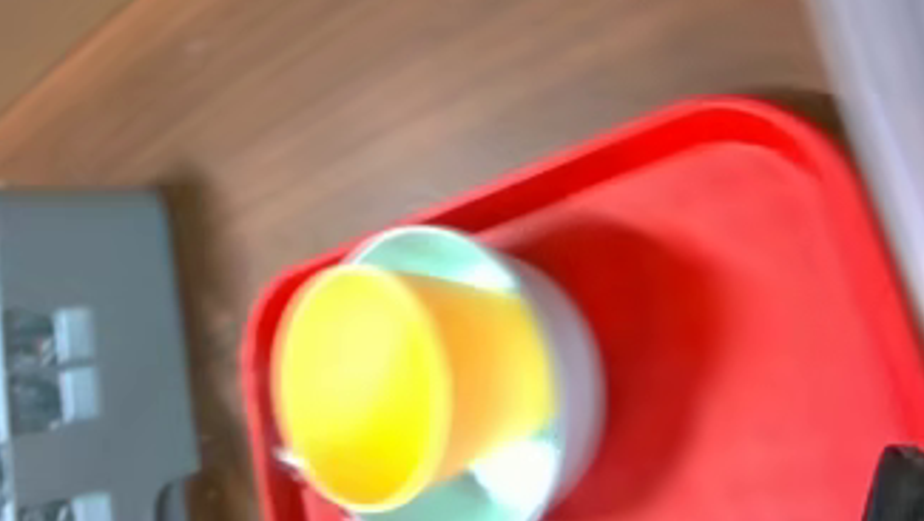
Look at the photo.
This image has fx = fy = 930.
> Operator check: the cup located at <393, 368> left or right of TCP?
left
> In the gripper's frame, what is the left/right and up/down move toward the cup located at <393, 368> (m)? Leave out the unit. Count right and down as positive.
[-0.011, 0.132]
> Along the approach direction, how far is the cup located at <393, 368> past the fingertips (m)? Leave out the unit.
0.188
